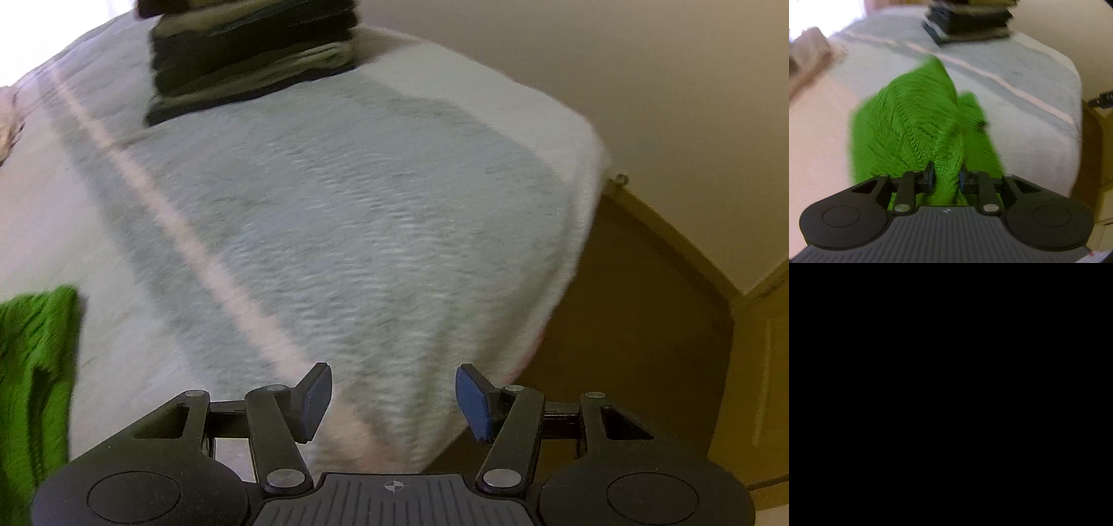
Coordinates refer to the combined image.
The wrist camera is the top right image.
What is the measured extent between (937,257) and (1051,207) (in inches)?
2.21

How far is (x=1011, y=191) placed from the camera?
7.9 centimetres

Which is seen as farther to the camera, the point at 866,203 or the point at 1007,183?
the point at 1007,183

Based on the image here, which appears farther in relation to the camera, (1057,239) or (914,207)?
(914,207)

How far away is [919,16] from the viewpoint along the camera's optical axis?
68.6 centimetres

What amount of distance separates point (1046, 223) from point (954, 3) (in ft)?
1.930

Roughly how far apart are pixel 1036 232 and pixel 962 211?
0.035 m

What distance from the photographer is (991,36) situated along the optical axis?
1.600 feet

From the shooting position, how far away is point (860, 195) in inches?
2.55

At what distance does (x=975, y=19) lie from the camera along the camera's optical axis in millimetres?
445

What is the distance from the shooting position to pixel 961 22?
43.6 centimetres

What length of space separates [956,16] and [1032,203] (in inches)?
22.12

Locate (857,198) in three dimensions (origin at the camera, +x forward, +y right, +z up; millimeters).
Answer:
(62, -47, -33)

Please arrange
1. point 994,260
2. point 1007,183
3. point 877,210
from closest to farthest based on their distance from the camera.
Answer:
point 994,260, point 877,210, point 1007,183

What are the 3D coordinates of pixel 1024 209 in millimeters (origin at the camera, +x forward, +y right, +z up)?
(59, 34, -35)

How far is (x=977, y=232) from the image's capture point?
0.049m

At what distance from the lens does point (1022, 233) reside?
4.4 cm
